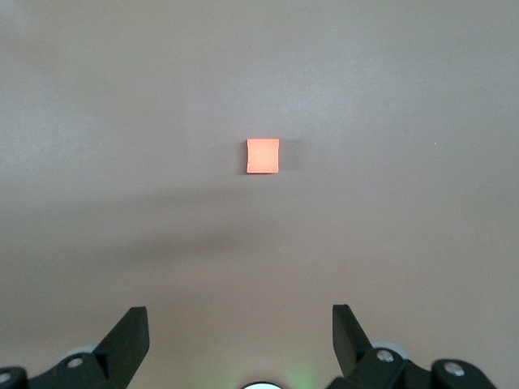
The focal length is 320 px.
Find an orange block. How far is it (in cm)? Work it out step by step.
Location: (263, 150)
Edge pixels: (263, 138), (263, 173)
Apparent size = 173 - 138 = 35 px
Actual size ≈ 6.5 cm
Distance from the camera = focal length * actual size / apparent size = 320 * 6.5 / 35 = 59.4 cm
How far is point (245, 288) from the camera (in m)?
0.693
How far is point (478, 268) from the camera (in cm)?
68.6
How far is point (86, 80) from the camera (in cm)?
61.1
